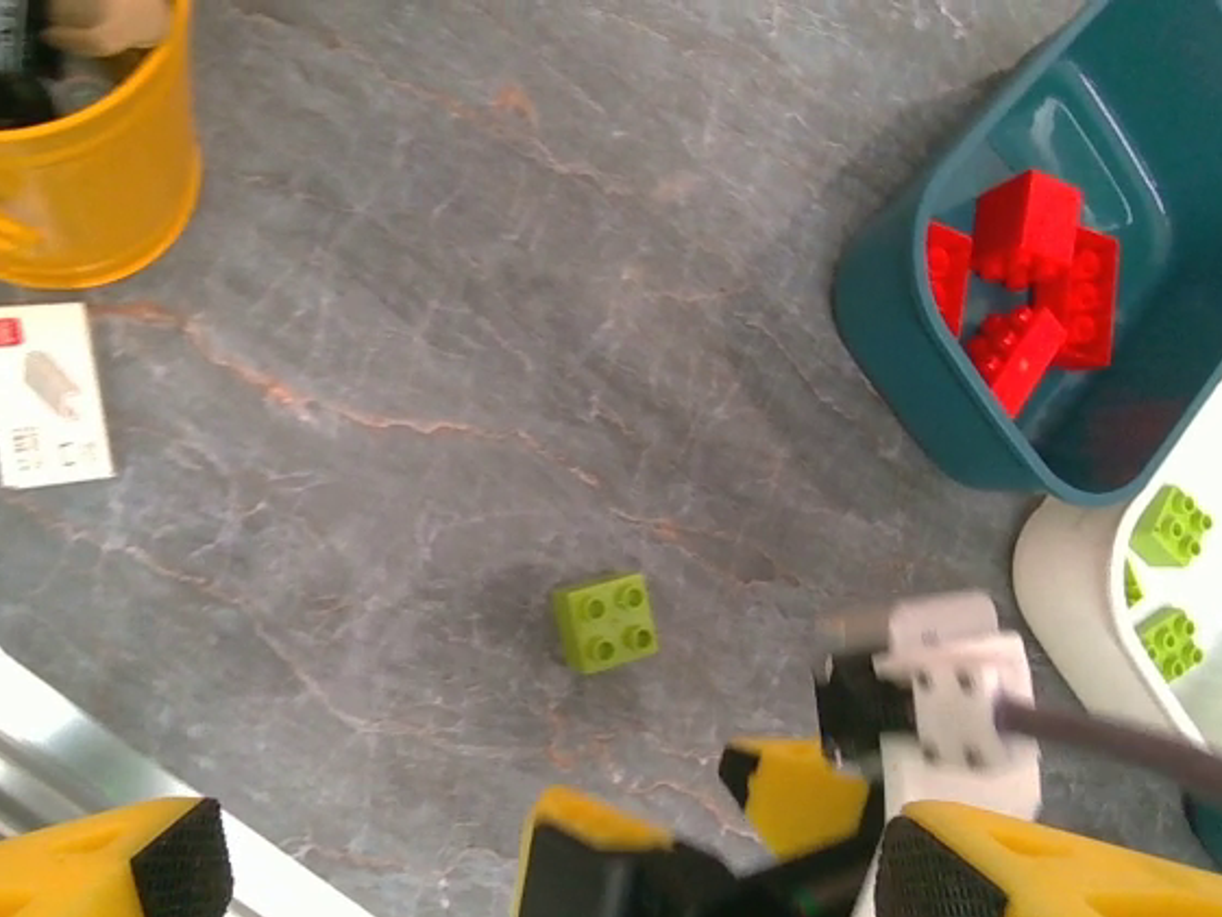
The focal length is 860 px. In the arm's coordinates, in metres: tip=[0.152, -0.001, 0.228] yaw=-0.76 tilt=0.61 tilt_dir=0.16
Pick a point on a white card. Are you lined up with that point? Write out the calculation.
White card: at (42, 393)
Spot straight below the gripper: (315, 639)
Error right in the picture ≈ -0.083 m
Error up in the picture ≈ 0.081 m
Picture right, in the arm's axes = (cos(yaw), sin(yaw)) = (cos(-0.76), sin(-0.76)) = (0.725, -0.689)
Picture up, in the arm's axes = (-sin(yaw), cos(yaw)) = (0.689, 0.725)
Move = error right × picture right + error up × picture up = -0.083 × (0.725, -0.689) + 0.081 × (0.689, 0.725) = (-0.004, 0.116) m
Target = tip + move = (0.152, -0.001) + (-0.004, 0.116) = (0.148, 0.115) m
Length of the move = √((-0.004)² + 0.116²) = 0.116 m
Lined up (within 0.02 m)? 0.116 ≥ 0.02, so no
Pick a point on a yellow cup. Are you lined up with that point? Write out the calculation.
Yellow cup: at (77, 177)
Spot straight below the gripper: (315, 639)
Error right in the picture ≈ -0.064 m
Error up in the picture ≈ 0.123 m
Picture right, in the arm's axes = (cos(yaw), sin(yaw)) = (cos(-0.76), sin(-0.76)) = (0.725, -0.689)
Picture up, in the arm's axes = (-sin(yaw), cos(yaw)) = (0.689, 0.725)
Move = error right × picture right + error up × picture up = -0.064 × (0.725, -0.689) + 0.123 × (0.689, 0.725) = (0.038, 0.133) m
Target = tip + move = (0.152, -0.001) + (0.038, 0.133) = (0.190, 0.132) m
Length of the move = √(0.038² + 0.133²) = 0.138 m
Lined up (within 0.02 m)? 0.138 ≥ 0.02, so no
